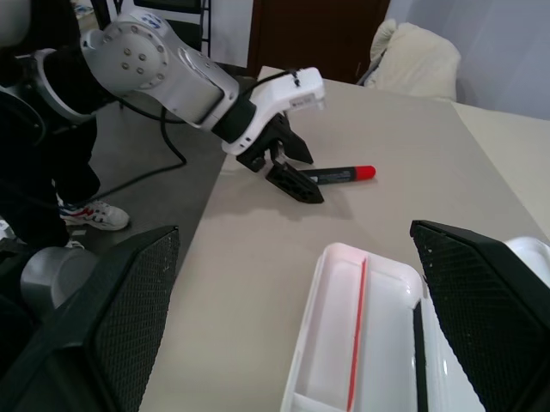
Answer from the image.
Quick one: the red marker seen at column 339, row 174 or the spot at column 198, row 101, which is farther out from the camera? The red marker seen at column 339, row 174
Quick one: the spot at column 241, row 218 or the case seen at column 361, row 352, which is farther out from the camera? The spot at column 241, row 218
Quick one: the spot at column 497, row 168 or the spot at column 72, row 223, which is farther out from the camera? The spot at column 72, row 223
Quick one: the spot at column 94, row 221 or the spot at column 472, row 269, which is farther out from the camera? The spot at column 94, row 221
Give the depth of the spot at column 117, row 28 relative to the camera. 25.3 cm
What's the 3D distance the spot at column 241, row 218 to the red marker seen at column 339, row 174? 13.5 cm
